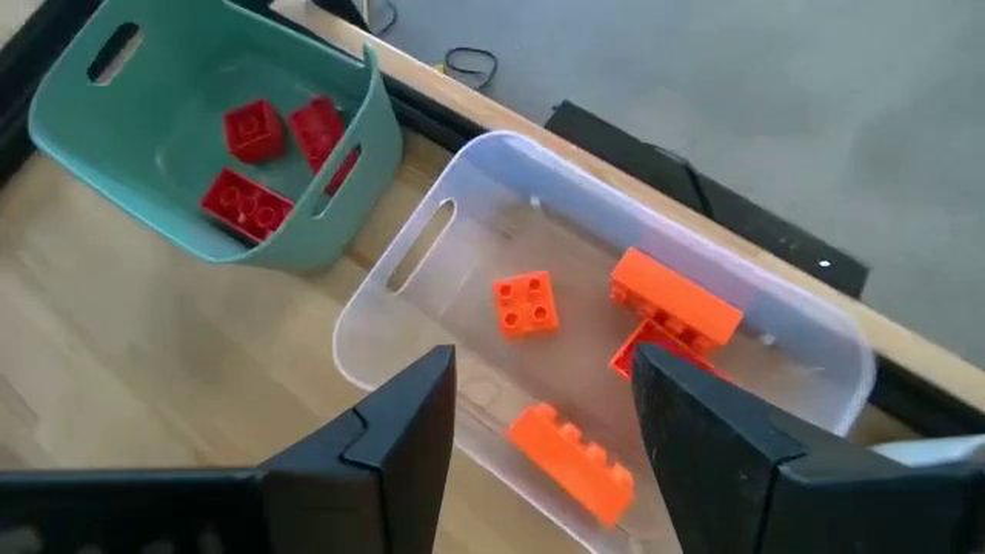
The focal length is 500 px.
Would the gripper still be short of the green bin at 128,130 after advancing 60 centimeters in the direction it points? Answer yes or no.
=> no
Are my fingertips within 20 centimeters of the red block at 240,202? Answer yes or no.
=> no
I need the distance between the fingertips and the orange block at 596,482. Measure in cm. Leave out the unit.
=> 15.3
Please report the up or down distance, in the wrist camera image, between the gripper's pointing line and the green bin. Measure in cm.
=> 3.2 up
Does the green bin lie left or right of the jaws?
=> left
